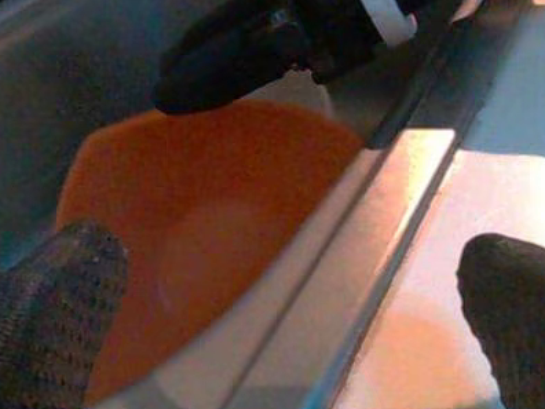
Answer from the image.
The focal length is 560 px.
Input: Range to the spot at (326, 208)? Answer in mm.
Output: 171 mm.
Input: For the log: distance between the spot at (399, 305) and the spot at (197, 110)? Answer in mm.
Output: 150 mm.
Input: Is the spot at (457, 210) at less than 70 mm from the camera?
Output: No.
Input: Tell me the distance from the viewpoint to the spot at (197, 110). Answer in mm.
Output: 255 mm.
Input: Given the spot at (46, 307) and the spot at (399, 305), return the one closer to the camera.
Output: The spot at (46, 307).
Input: How far is the spot at (516, 120) from where the picture was taken? Answer in mm.
Output: 178 mm.
